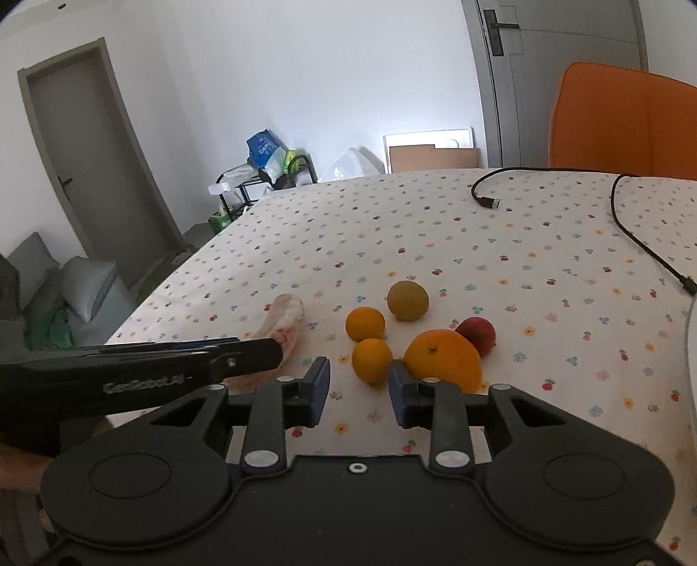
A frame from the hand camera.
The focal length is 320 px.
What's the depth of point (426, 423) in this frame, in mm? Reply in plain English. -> Seen from the camera, point (426, 423) lies at a depth of 93 mm.
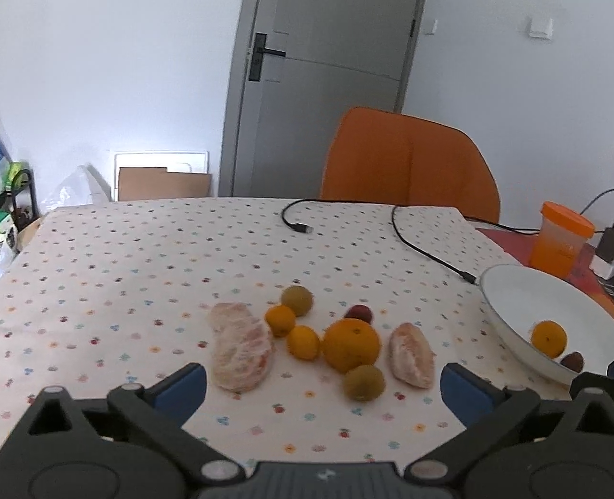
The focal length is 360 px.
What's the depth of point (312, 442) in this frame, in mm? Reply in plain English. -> Seen from the camera, point (312, 442) lies at a depth of 190 mm.
